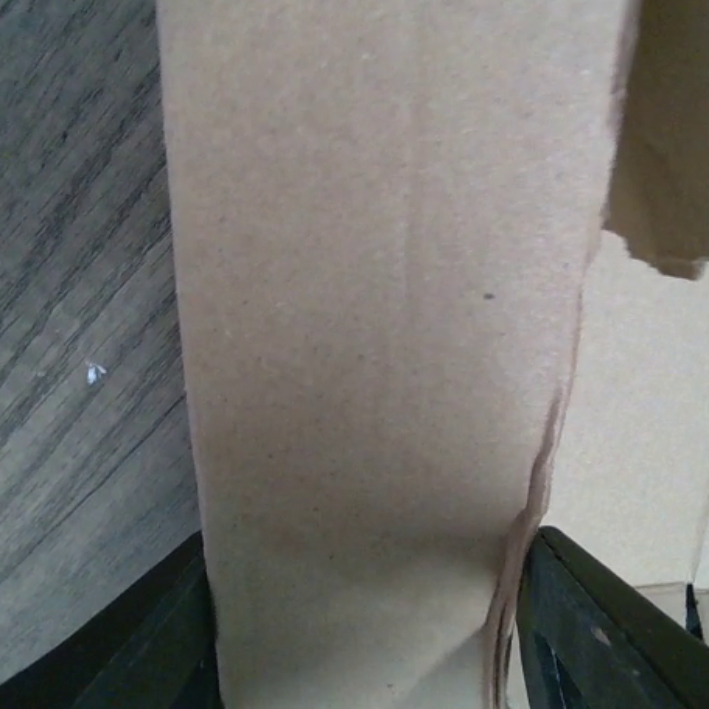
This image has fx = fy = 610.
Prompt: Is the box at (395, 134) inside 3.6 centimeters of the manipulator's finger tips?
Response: nope

